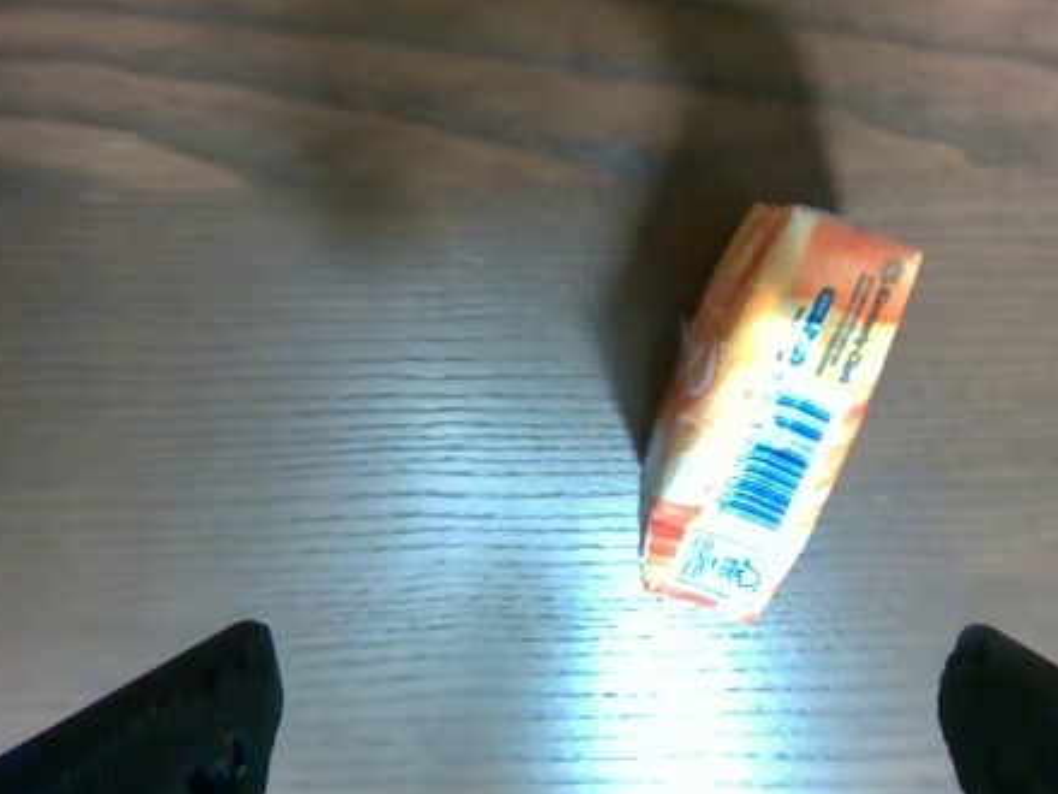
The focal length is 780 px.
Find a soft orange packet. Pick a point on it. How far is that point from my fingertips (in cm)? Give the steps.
Where the fingertips would meet: pixel (596, 667), depth ≈ 9.5 cm
Soft orange packet: pixel (794, 328), depth ≈ 13.3 cm
Forward = object depth - fingertip depth = 13.3 - 9.5 = 3.8 cm
Right of the fingertips ≈ 3.3 cm
Down from the fingertips ≈ -4.4 cm
Straight-line distance = √(forward² + right² + down²) = √(3.8² + 3.3² + (-4.4)²) = 6.7 cm
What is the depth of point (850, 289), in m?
0.132
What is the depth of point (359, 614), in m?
0.199
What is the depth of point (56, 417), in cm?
17.7
